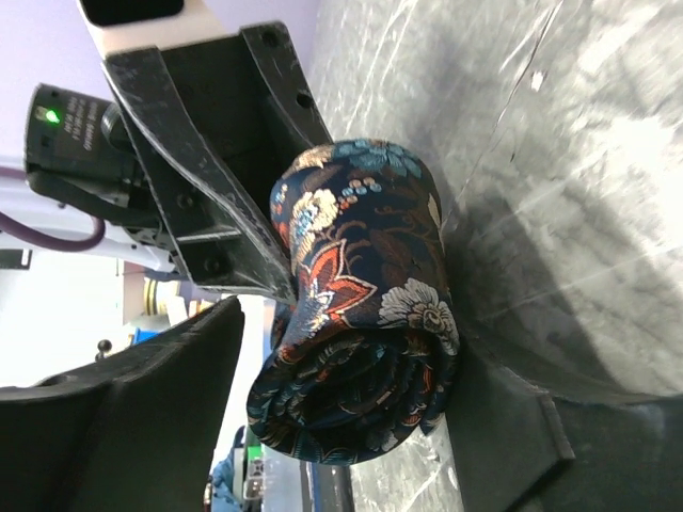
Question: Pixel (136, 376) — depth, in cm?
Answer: 7.8 centimeters, roughly.

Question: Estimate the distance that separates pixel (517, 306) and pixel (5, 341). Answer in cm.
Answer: Close to 320.0 centimeters.

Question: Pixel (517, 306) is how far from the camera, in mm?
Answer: 130 millimeters from the camera.

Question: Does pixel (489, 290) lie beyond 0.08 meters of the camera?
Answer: yes

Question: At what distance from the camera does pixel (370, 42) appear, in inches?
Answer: About 12.3 inches.

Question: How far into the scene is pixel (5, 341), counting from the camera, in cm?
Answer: It's roughly 248.1 centimeters from the lens.

